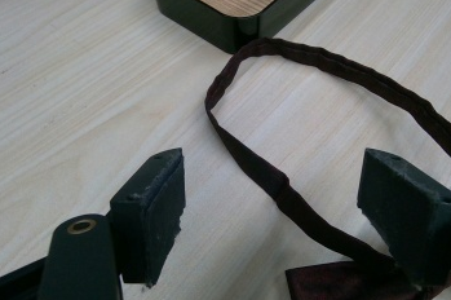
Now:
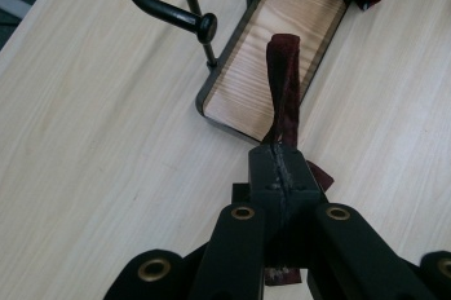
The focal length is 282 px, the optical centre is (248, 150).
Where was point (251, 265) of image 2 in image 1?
on the gripper
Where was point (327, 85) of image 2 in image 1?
[332, 8]
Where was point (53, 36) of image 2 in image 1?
out of view
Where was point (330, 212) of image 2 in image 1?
on the gripper
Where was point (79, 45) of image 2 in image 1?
out of view
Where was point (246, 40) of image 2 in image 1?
out of view
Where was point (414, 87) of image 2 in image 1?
[449, 31]
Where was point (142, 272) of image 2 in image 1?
on the gripper
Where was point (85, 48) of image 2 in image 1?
out of view
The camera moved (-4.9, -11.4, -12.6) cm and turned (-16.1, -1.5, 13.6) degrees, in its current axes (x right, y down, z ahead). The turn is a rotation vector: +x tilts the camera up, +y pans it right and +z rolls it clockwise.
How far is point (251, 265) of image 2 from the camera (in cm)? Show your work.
Same point in image 1: it moves with the camera, so can't triangulate
Depth ≈ 5.6 cm
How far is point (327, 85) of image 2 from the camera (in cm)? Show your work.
Same point in image 1: (332, 8)
Lens distortion: small
With the camera's turn undone = (332, 8) rotated by (16.1, 1.5, -13.6) degrees = (305, -135)
Parallax in y = -135 - 85 = -220 px
Pixels from centre = -135 - 150 = -285 px
Depth = (focal length × move down - pixels from centre × move ahead) / parallax = (282 × (-11.4) - (-285) × (-12.6)) / (-220) = (-3214.8 - 3591) / (-220) = -6805.8 / (-220) = 30.9 cm
